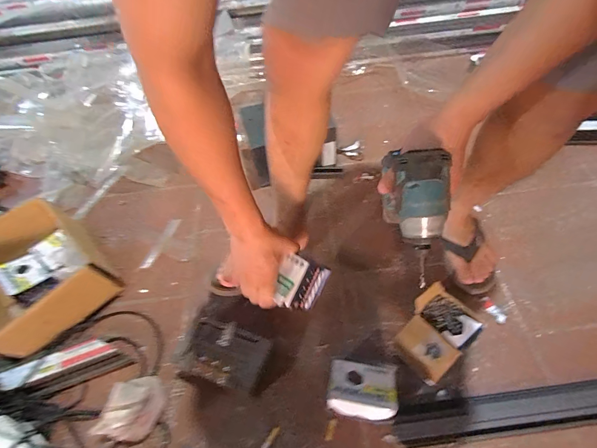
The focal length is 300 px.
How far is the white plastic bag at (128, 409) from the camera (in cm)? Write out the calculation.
Endpoints: (151, 376), (116, 441)
True size ≈ 15.4 cm
Size in pixels = √((151 − 116)² + (441 − 376)²) = 74 px
Distance from the camera = focal length × true size ÷ size in pixels = 300 × 15.4 ÷ 74 = 62.4 cm
